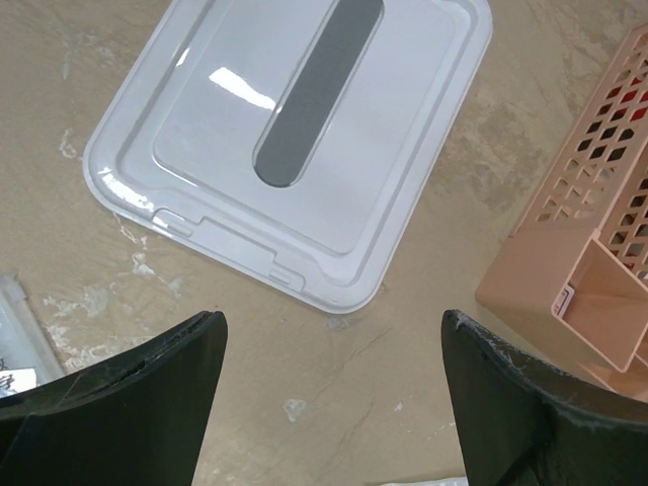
the depth at the white lid at column 304, row 142?
31.0 centimeters
Which is closest to the camera between the spot at column 518, row 430 and the spot at column 374, row 286?
the spot at column 518, row 430
depth of the spot at column 430, row 448
34.7 centimeters
What's the camera depth reading for the spot at column 211, row 287?
30.6 centimeters
What's the length of the vector from the white lid at column 304, row 142 to the spot at column 620, row 279?
25.4 centimeters
In this picture, how far from the camera is the spot at column 429, row 94?
33.7 centimeters
